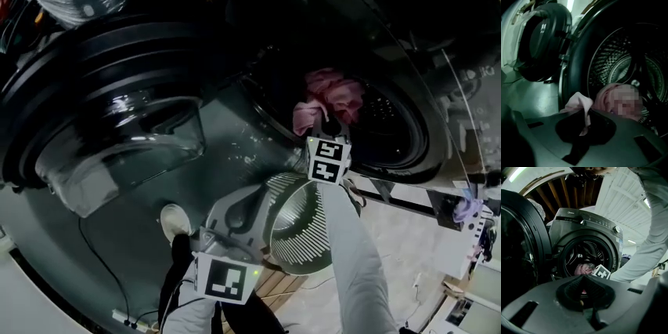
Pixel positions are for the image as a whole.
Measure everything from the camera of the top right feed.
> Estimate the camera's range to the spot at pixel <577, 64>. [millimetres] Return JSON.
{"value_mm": 159}
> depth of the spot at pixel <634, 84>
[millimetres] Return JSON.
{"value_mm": 292}
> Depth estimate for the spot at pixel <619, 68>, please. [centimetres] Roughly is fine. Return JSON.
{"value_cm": 38}
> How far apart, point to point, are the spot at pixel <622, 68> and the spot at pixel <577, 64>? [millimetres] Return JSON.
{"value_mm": 409}
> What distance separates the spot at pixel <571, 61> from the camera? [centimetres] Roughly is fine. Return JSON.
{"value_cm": 16}
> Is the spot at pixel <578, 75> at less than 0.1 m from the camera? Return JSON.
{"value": false}
